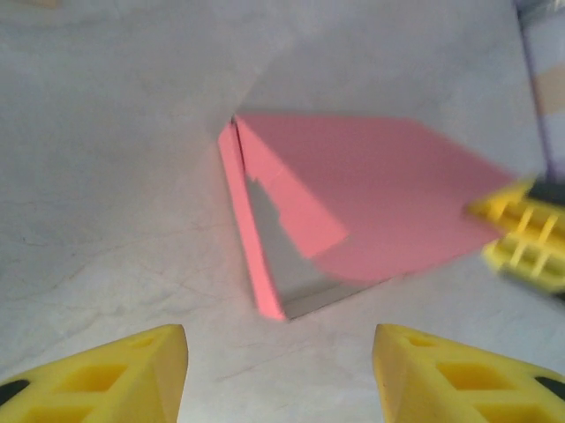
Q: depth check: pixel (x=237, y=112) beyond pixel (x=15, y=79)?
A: Yep
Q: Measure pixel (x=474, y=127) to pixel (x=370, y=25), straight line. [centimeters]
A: 20.1 centimetres
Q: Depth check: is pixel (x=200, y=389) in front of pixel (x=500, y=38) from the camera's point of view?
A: Yep
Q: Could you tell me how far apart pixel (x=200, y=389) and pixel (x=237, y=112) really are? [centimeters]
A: It's about 19.8 centimetres.
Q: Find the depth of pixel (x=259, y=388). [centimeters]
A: 23.4 centimetres from the camera.
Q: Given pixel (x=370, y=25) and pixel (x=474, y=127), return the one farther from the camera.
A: I'd go with pixel (x=474, y=127).
